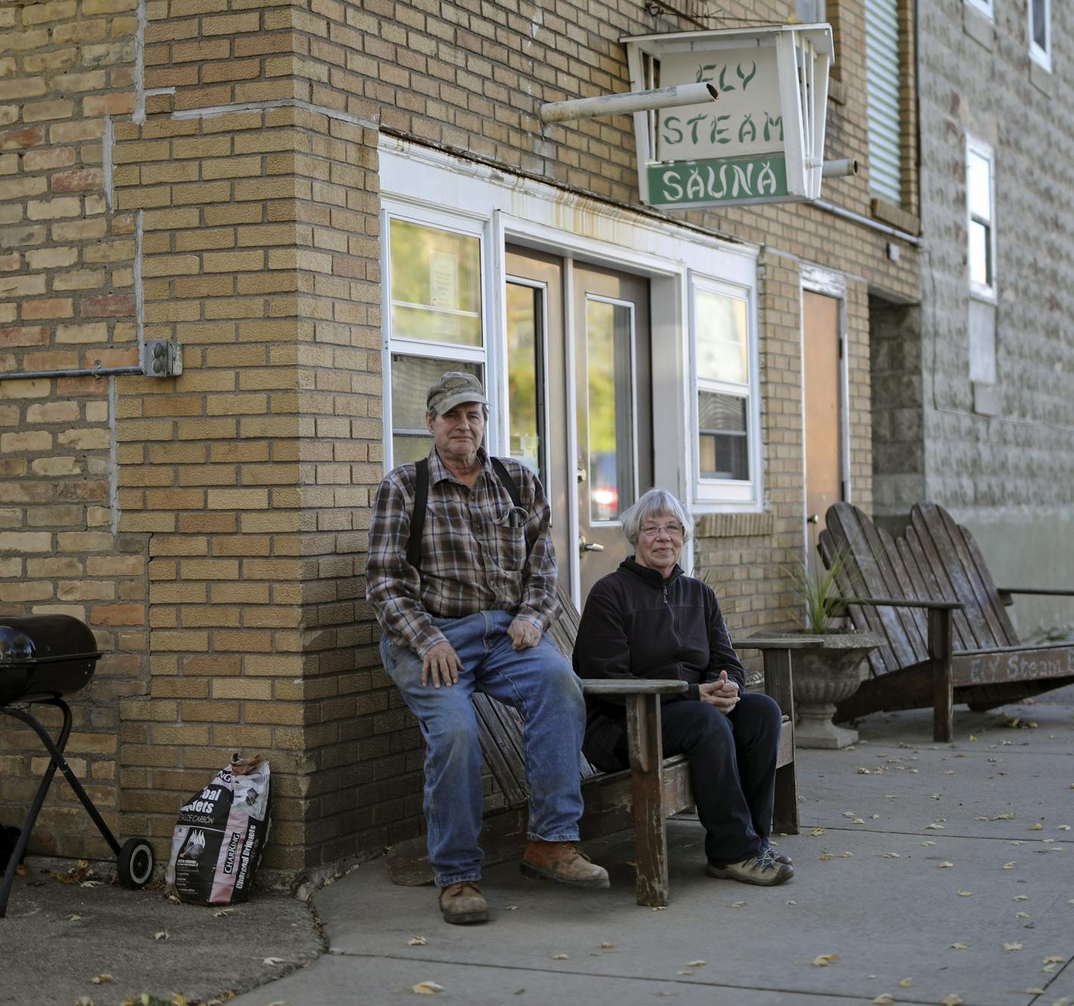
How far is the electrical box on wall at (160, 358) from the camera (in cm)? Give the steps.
Edge pixels: (142, 358), (182, 358)
Real size ≈ 14.5 cm
Size in the image = 182 − 142 = 40 px
Focal length ≈ 1610 px
Depth = focal length × real size ÷ size in the image = 1610 × 14.5 ÷ 40 = 583.6 cm
